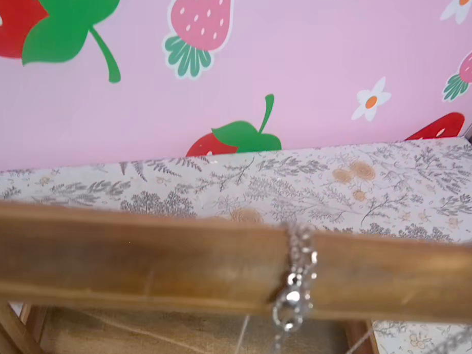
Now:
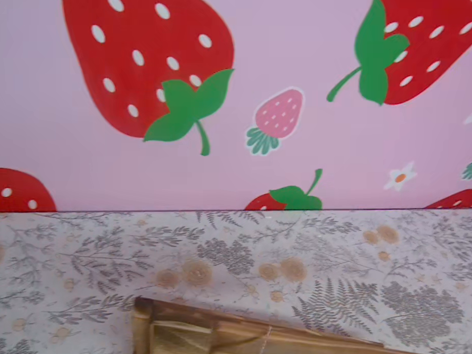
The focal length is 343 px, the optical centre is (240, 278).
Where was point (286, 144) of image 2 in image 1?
[221, 60]
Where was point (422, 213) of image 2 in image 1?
[400, 145]
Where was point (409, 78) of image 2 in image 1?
out of view
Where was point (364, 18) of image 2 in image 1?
out of view
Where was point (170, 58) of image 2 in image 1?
out of view
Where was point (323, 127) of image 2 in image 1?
[265, 32]
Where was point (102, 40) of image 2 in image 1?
out of view
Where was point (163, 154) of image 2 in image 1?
[54, 83]
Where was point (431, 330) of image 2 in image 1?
hidden
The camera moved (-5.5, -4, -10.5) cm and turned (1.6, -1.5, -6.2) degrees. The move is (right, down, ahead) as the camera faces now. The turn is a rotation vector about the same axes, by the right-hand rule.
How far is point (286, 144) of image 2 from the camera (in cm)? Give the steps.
Same point in image 1: (221, 60)
Lens distortion: small, but non-square pixels can throw off triangulation
Depth by eye ≈ 51.0 cm
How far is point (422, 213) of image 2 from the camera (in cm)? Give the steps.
Same point in image 1: (400, 145)
Lens distortion: small, but non-square pixels can throw off triangulation
Depth by eye ≈ 66.9 cm
